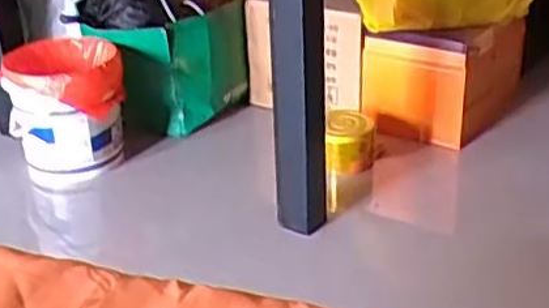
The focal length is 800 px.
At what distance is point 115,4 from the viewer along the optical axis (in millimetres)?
1797

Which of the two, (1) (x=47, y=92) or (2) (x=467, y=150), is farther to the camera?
(2) (x=467, y=150)

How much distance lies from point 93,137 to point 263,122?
0.462 metres

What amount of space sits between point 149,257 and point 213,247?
0.513 feet

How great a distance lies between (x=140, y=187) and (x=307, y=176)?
0.480 m

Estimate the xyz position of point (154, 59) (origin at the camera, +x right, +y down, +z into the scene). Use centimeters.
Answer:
(-27.3, -21.6, 181.4)

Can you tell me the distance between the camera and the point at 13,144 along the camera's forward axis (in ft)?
5.756

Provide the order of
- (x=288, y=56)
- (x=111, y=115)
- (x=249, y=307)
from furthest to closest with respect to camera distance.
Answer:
1. (x=111, y=115)
2. (x=288, y=56)
3. (x=249, y=307)

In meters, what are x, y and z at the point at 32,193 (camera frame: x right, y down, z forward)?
(-0.545, 0.090, 1.785)

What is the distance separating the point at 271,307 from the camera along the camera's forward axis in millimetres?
570

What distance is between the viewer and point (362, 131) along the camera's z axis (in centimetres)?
176.8

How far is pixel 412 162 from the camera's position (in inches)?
71.29

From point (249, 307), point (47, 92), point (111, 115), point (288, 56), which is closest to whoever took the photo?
point (249, 307)

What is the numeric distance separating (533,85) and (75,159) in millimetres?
1367

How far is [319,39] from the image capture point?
1349 mm

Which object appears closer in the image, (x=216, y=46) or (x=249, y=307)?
(x=249, y=307)

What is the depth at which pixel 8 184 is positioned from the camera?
1.776 m

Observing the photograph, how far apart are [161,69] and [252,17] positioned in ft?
0.827

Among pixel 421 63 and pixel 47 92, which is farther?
pixel 421 63

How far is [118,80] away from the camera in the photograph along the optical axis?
1.751m

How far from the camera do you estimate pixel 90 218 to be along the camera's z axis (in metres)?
1.819

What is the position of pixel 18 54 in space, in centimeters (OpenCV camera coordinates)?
(-58.4, -22.8, 181.0)

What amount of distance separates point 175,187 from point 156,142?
0.436 ft
